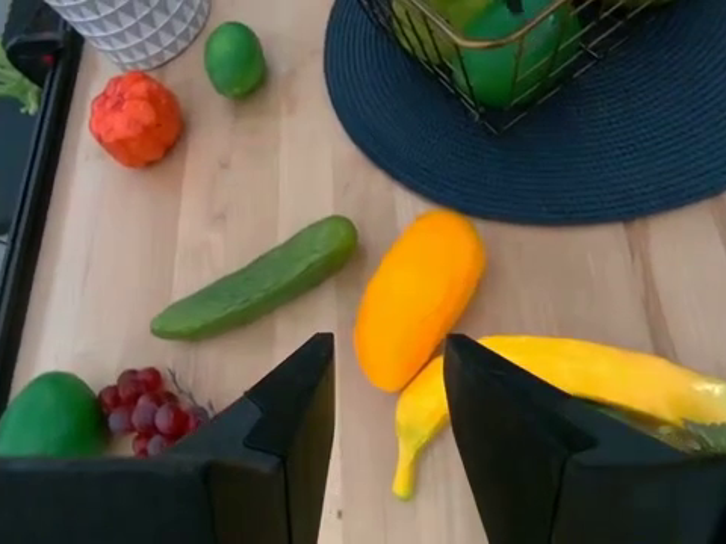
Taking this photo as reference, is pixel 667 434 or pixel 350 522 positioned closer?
pixel 667 434

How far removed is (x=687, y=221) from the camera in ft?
0.958

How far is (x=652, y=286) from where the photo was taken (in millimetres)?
286

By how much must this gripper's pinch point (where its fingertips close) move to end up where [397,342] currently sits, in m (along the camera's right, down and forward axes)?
(0.012, 0.019, 0.163)

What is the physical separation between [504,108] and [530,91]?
1.9cm

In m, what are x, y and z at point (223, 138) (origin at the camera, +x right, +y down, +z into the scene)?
(-0.123, -0.118, 0.428)

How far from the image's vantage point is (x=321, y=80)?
0.416 metres

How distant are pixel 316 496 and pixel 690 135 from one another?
330mm

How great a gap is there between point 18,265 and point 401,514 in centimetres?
39.5

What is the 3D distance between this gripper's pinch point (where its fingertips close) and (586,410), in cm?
4.6

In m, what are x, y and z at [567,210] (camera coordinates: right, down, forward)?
(0.129, -0.038, 0.312)

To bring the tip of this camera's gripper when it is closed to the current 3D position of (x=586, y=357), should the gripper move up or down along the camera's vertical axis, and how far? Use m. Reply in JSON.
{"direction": "down", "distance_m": 0.024}

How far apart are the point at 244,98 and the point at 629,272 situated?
339 mm

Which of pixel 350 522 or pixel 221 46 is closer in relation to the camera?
pixel 350 522

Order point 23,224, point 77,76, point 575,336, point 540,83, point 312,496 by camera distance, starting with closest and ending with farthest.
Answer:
point 312,496
point 575,336
point 540,83
point 23,224
point 77,76

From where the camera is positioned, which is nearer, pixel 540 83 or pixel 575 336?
pixel 575 336

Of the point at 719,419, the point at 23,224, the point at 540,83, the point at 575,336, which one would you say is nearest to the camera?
the point at 719,419

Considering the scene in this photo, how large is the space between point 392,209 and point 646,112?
175mm

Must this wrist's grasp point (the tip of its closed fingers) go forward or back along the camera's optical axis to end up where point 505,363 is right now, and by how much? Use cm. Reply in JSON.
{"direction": "back", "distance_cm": 1.9}

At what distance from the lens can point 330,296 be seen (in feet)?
1.131

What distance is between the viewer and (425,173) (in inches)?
13.83

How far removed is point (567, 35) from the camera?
0.301m

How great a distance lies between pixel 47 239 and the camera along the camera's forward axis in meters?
0.454

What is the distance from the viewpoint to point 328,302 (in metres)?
0.344

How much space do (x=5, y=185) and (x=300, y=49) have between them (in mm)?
1920

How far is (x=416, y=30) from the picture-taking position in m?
0.325

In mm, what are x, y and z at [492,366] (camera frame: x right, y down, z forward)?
(23, 17, 87)
